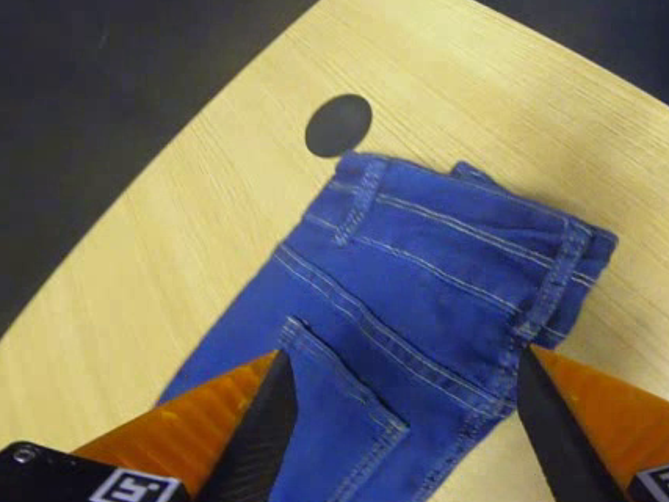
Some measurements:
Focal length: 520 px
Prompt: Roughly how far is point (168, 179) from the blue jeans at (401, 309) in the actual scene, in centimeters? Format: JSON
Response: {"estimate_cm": 22.5}

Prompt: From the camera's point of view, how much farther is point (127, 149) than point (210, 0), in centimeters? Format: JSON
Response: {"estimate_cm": 6.1}

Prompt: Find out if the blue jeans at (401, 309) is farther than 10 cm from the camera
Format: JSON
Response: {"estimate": true}

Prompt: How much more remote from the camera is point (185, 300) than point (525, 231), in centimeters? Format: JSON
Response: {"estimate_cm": 9.6}

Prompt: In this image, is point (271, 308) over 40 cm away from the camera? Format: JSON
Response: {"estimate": false}

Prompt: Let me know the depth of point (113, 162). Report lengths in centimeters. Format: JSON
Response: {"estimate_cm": 36.7}

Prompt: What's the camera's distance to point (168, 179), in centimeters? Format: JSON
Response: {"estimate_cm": 36.7}

